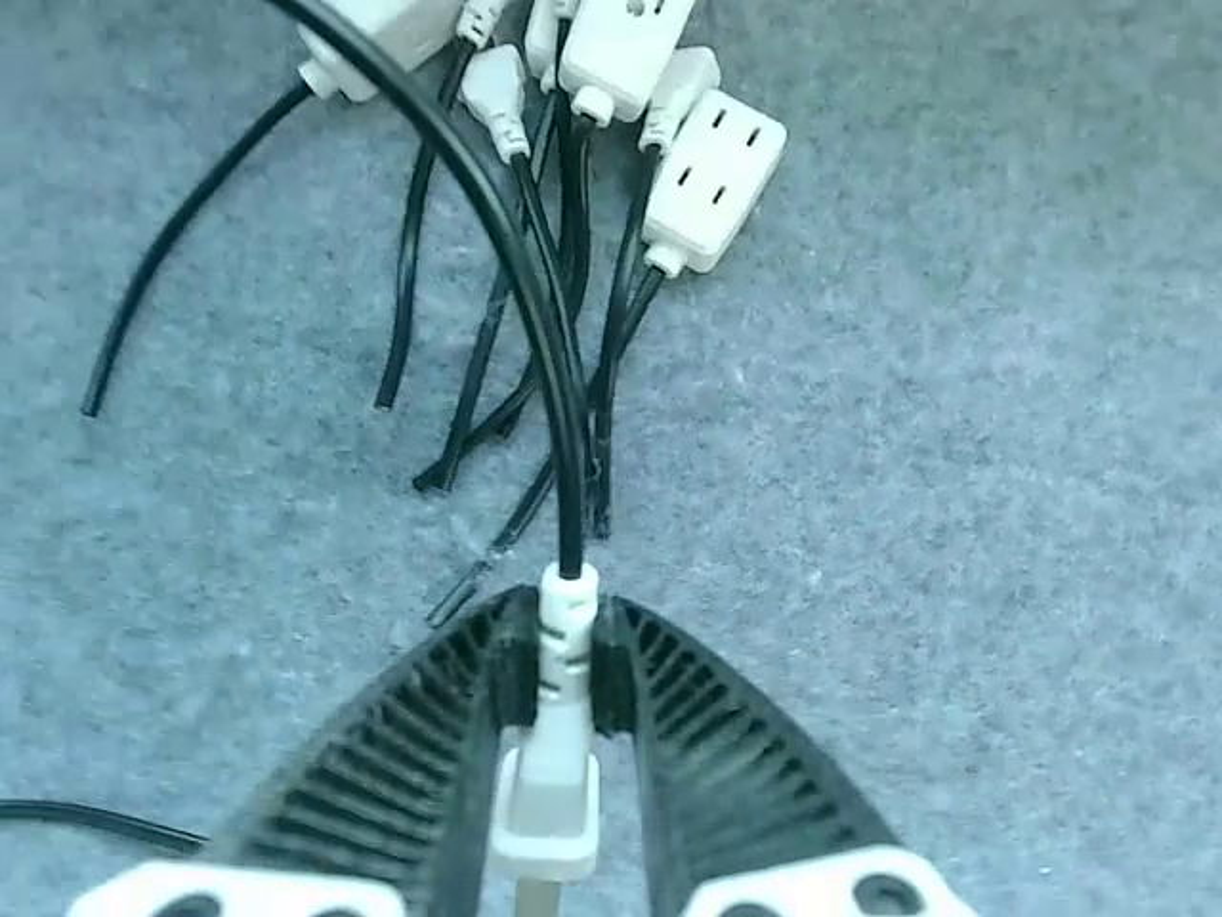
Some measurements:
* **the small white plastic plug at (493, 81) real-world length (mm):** 33
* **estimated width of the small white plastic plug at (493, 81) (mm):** 19
